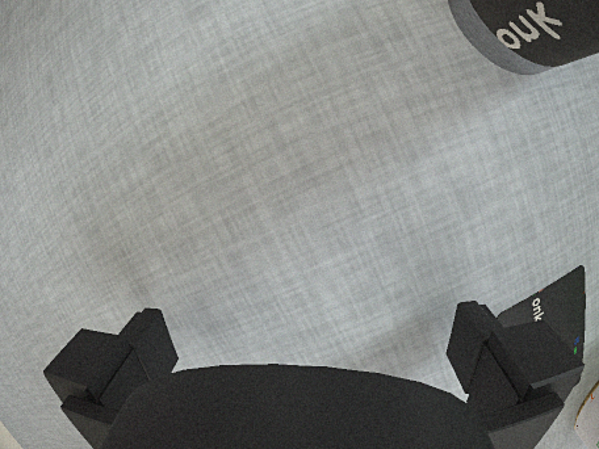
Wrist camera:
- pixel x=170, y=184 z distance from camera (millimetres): 107
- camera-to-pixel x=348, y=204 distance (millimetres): 102
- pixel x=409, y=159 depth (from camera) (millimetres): 97
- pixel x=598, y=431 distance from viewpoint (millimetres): 87
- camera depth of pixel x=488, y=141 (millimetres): 93
